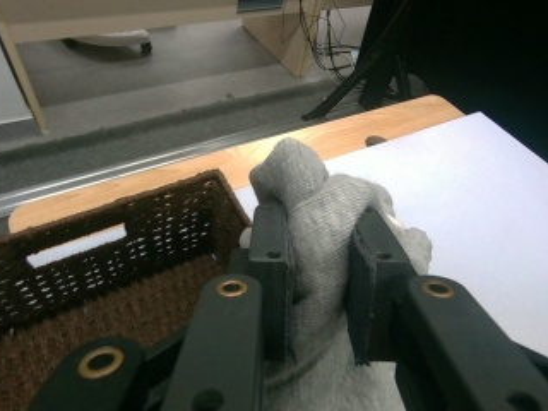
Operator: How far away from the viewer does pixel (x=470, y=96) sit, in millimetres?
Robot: It's about 1415 mm away.
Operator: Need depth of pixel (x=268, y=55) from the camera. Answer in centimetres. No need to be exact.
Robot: About 202 cm from the camera.
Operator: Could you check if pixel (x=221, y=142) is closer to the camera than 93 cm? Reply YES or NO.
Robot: NO
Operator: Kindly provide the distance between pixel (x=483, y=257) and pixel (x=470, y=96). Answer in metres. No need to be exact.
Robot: Estimated: 1.15 m.
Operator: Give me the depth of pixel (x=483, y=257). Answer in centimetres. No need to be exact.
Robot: Its depth is about 49 cm.
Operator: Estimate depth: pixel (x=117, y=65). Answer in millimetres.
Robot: Its depth is about 1771 mm.
